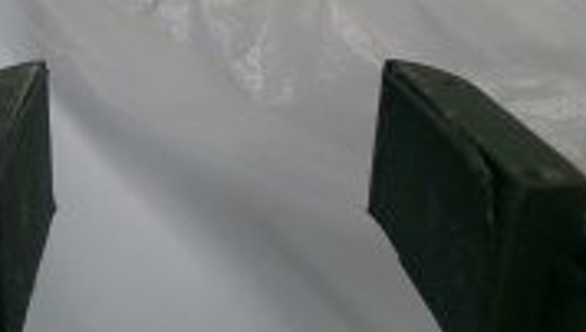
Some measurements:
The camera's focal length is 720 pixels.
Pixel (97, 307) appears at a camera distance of 15.5 cm.
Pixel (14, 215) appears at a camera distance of 7.8 cm.
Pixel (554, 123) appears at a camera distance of 14.5 cm.
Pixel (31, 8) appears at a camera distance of 18.8 cm.
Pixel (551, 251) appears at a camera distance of 7.9 cm.
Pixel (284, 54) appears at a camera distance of 16.6 cm.
